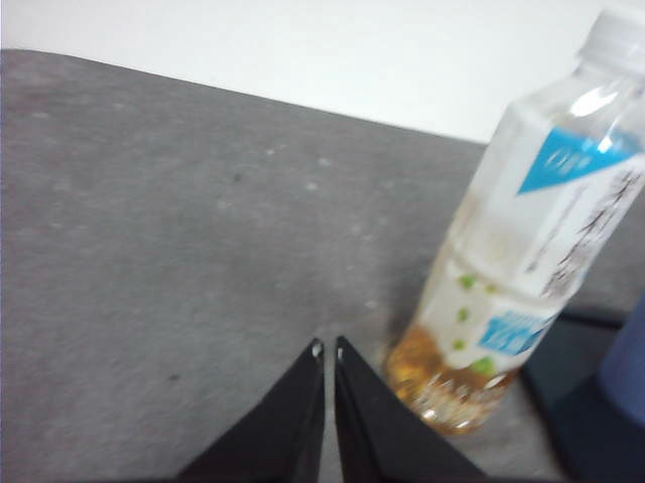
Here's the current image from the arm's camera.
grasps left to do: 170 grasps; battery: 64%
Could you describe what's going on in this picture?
A plastic bottle with a pale wrapper and a whitish cap stands on a dark grey surface, leaning in the view because of the camera angle. The tips of a dark gripper poke in from the bottom edge, and part of a blue object is cut off at the right. Behind the surface, the background is plain and pale.

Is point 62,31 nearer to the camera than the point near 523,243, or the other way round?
point near 523,243

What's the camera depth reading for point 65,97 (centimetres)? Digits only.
52.2

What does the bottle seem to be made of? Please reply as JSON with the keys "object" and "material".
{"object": "bottle", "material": "plastic"}

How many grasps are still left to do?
170 grasps

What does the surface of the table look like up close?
It is dark grey with faint, uneven mottling and a few small specks.

